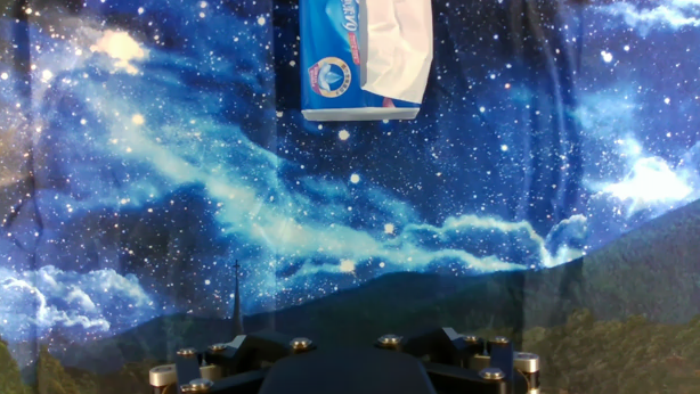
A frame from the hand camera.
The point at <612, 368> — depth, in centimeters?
It's about 44.8 centimeters away.

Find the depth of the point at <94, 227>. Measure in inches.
Its depth is about 17.3 inches.

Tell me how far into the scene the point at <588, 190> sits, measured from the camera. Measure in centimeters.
Around 44.5 centimeters.

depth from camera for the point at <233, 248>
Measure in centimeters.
It's 44.2 centimeters away.

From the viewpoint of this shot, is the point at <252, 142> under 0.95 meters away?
Yes

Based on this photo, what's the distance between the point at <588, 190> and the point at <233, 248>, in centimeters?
Looks like 31.0 centimeters.

